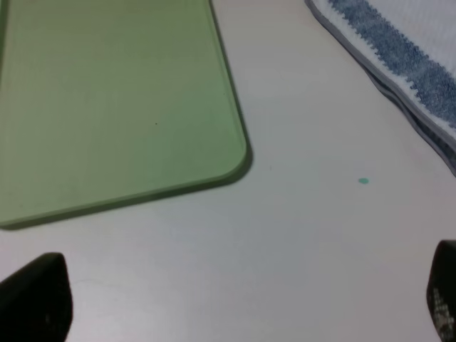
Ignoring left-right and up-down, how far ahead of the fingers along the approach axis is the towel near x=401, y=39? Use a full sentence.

Ignoring sideways offset, the towel near x=401, y=39 is ahead of the fingertips along the tool axis by 396mm.

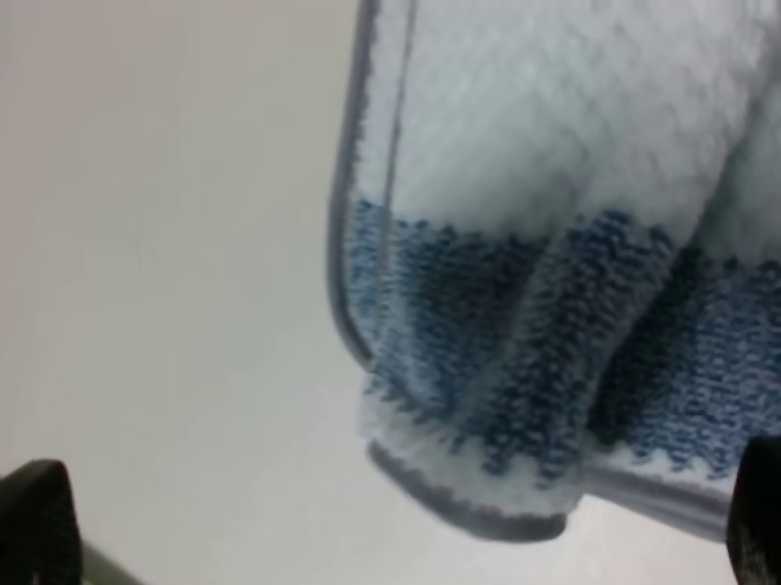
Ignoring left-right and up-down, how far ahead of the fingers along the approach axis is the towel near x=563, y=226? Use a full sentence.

Ignoring sideways offset, the towel near x=563, y=226 is ahead of the fingertips along the tool axis by 43mm.

